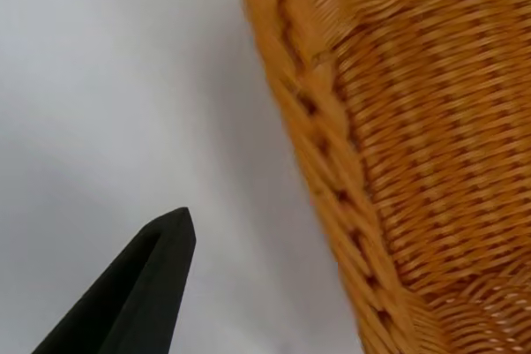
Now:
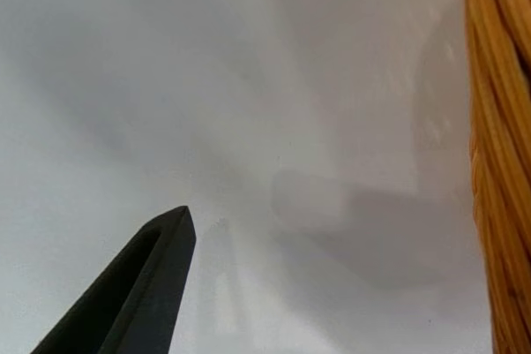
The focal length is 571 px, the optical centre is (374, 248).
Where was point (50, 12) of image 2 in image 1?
[76, 151]
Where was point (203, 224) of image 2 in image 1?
hidden
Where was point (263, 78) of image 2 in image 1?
[205, 174]
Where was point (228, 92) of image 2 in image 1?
[185, 185]
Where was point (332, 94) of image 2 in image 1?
[250, 179]
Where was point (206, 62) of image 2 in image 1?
[169, 169]
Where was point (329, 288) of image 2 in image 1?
[272, 317]
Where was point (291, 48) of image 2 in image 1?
[220, 154]
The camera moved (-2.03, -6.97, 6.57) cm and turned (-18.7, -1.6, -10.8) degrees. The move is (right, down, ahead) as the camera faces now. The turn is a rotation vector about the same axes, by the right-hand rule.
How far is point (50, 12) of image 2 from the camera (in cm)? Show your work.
Same point in image 1: (76, 151)
Lens distortion: small
Corrected for the turn = (76, 151) rotated by (18.7, 1.6, 10.8) degrees = (102, -119)
Parallax in y = -119 − 12 = -131 px
Pixels from centre = -119 − 248 = -367 px
Depth = (focal length × move down − pixels from centre × move ahead) / parallax = (571 × (-6.97) − (-367) × 6.57) / (-131) = (-3979.87 − (-2411.19)) / (-131) = -1568.68 / (-131) = 12.0 cm
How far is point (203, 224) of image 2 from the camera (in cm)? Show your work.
Same point in image 1: hidden, so can't triangulate
Depth ≈ 15.4 cm
